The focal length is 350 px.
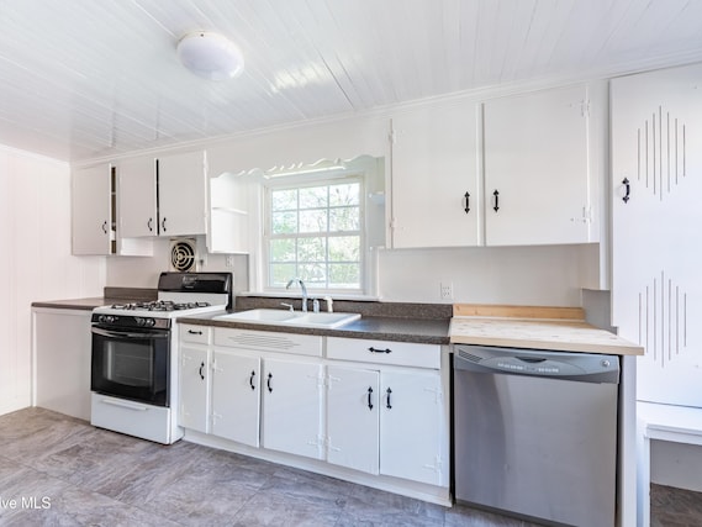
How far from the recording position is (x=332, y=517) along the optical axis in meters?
1.79

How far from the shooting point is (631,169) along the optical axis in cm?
192

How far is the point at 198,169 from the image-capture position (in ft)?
9.28

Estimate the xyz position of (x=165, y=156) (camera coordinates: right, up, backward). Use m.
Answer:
(-1.63, 0.94, -3.00)

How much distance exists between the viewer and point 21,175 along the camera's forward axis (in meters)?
3.01

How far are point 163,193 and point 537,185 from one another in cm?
284

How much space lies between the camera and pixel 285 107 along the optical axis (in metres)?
2.31

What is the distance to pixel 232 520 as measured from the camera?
175cm

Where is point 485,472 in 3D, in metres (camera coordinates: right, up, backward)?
(0.67, -1.05, -1.81)

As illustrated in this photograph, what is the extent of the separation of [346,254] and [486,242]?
43.5 inches

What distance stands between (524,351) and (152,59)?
2335 millimetres

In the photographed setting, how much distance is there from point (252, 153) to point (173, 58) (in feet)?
3.18

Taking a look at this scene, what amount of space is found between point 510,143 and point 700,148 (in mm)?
847

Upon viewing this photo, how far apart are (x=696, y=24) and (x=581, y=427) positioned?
6.09ft

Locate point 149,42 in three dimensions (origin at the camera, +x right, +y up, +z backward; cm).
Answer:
(-94, 103, -159)

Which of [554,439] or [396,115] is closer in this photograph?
[554,439]

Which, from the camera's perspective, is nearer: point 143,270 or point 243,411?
point 243,411

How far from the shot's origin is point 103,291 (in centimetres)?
367

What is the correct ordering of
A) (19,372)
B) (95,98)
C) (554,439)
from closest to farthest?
(554,439) → (95,98) → (19,372)

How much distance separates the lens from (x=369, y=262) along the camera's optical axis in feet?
8.87

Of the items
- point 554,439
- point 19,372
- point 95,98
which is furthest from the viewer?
point 19,372

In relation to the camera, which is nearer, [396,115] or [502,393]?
[502,393]

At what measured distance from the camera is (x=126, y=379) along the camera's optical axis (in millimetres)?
2534
